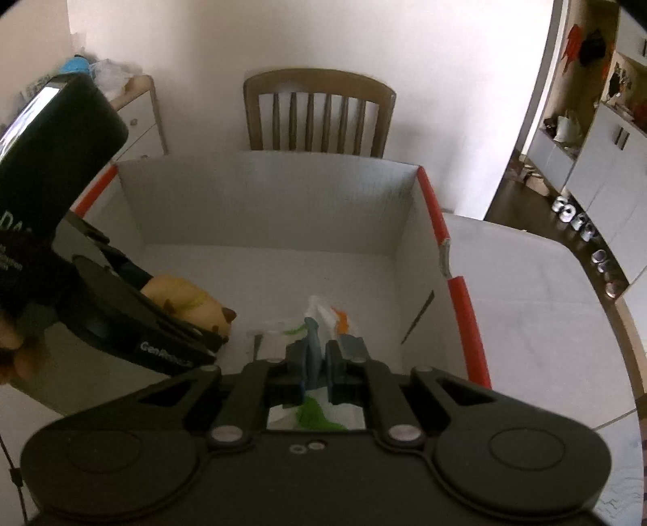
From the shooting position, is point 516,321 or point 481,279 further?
point 481,279

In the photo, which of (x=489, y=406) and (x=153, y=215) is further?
(x=153, y=215)

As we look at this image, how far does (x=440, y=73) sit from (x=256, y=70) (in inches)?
22.31

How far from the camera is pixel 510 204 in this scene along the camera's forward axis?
1740 mm

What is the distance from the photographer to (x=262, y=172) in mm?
235

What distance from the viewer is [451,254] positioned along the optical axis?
1.022ft

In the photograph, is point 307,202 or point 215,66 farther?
point 215,66

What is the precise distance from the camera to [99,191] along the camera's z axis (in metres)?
0.203

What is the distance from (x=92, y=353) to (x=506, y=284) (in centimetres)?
41.8

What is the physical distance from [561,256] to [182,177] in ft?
1.570

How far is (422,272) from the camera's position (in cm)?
20.4

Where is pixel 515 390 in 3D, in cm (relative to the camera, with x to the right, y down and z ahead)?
(17.6, 10.1, 21.2)

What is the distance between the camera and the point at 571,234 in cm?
160.7

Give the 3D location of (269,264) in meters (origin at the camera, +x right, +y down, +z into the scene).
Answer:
(-0.046, -0.012, 0.289)

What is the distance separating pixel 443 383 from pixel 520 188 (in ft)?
8.182

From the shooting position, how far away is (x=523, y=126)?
6.561 ft

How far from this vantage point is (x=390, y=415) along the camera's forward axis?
6.3 cm
